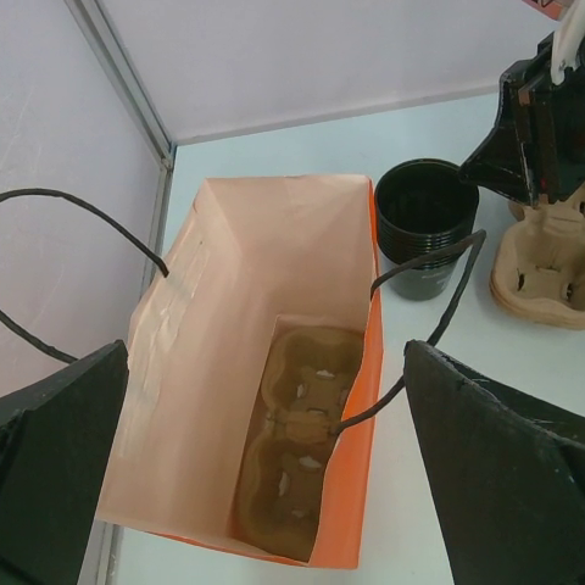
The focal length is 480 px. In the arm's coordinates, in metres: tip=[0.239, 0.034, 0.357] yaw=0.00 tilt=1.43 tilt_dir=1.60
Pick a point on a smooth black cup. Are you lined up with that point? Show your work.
Smooth black cup: pixel (425, 210)
Spot straight below the gripper: (353, 503)
Gap right in the picture ≈ 0.102 m
Gap up in the picture ≈ 0.250 m
Picture right, in the arm's axes = (cos(yaw), sin(yaw)) = (cos(0.00), sin(0.00)) = (1.000, 0.000)
Picture up, in the arm's axes = (-sin(yaw), cos(yaw)) = (0.000, 1.000)
Move = gap right × picture right + gap up × picture up = 0.102 × (1.000, 0.000) + 0.250 × (0.000, 1.000) = (0.102, 0.250) m
Goal = tip + move = (0.239, 0.034) + (0.102, 0.250) = (0.341, 0.284) m
Length of the move = √(0.102² + 0.250²) = 0.270 m
Lined up (within 0.02 m)? 0.270 ≥ 0.02, so no
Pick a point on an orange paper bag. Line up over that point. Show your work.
Orange paper bag: pixel (271, 252)
Spot straight below the gripper: (353, 503)
Gap right in the picture ≈ -0.034 m
Gap up in the picture ≈ 0.162 m
Picture right, in the arm's axes = (cos(yaw), sin(yaw)) = (cos(0.00), sin(0.00)) = (1.000, 0.000)
Picture up, in the arm's axes = (-sin(yaw), cos(yaw)) = (0.000, 1.000)
Move = gap right × picture right + gap up × picture up = -0.034 × (1.000, 0.000) + 0.162 × (0.000, 1.000) = (-0.034, 0.162) m
Goal = tip + move = (0.239, 0.034) + (-0.034, 0.162) = (0.205, 0.196) m
Length of the move = √((-0.034)² + 0.162²) = 0.166 m
Already lined up (within 0.02 m)? 0.166 ≥ 0.02, so no
